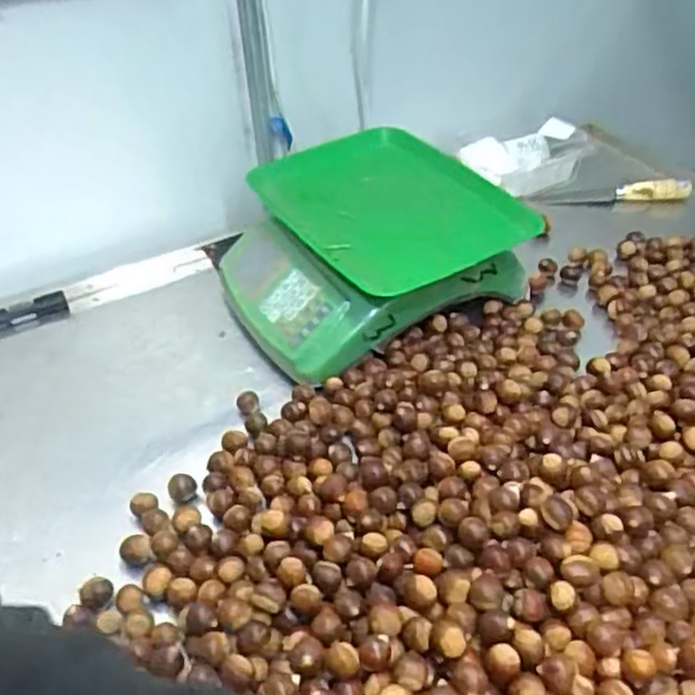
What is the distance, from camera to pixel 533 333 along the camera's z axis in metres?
0.776

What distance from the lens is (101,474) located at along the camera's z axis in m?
0.671

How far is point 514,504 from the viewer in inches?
22.11

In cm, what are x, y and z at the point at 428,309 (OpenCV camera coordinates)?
(8.3, -3.9, 74.2)

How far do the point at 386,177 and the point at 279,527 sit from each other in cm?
43.2

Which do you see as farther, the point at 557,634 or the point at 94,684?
the point at 557,634

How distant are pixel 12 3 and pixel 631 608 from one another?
2.377 feet

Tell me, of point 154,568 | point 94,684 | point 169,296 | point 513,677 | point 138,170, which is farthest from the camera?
point 138,170

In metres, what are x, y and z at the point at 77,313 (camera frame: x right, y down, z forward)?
(-0.319, -0.040, 0.854)

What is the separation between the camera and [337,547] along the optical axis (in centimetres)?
55.9

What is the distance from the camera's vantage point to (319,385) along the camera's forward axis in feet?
2.392

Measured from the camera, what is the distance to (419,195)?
0.809 meters

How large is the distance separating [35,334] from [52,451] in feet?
0.608

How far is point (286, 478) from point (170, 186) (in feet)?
1.680

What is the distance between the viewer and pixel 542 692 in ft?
1.494

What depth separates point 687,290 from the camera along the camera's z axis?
2.655 feet

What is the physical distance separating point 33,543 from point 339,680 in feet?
0.967

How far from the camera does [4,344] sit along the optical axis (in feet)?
2.692

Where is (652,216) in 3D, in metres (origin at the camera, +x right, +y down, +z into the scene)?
(0.423, -0.181, 1.001)

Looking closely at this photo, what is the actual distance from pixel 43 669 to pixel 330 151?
0.664m

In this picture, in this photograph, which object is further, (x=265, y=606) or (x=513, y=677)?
(x=265, y=606)

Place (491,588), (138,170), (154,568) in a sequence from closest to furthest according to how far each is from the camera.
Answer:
(491,588) → (154,568) → (138,170)

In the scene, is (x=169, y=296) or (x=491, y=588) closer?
(x=491, y=588)
